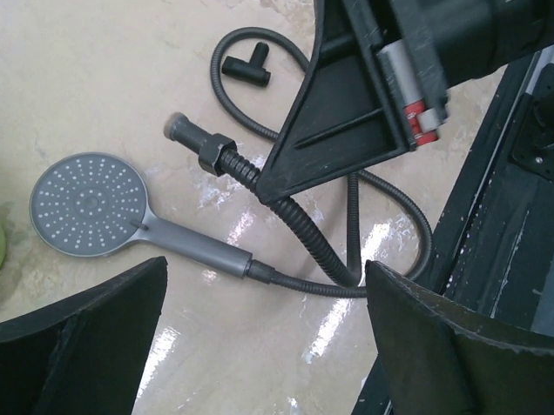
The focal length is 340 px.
### Tell me the distance from the viewpoint to the spot at (238, 63).
a: 0.453 m b: 0.248 m
a

### Guess how far the spot at (249, 184) is from the lens.
a: 0.187 m b: 0.131 m c: 0.092 m
a

### Can you tell me which is farther away, the spot at (218, 229) or the spot at (469, 125)?
a: the spot at (469, 125) b: the spot at (218, 229)
a

### Does the spot at (412, 24) fall at a range of less than 0.2 m from the camera?
a: Yes b: No
a

### What's nearer the camera in this picture, the spot at (470, 181) or the spot at (446, 98)?
a: the spot at (446, 98) b: the spot at (470, 181)
a

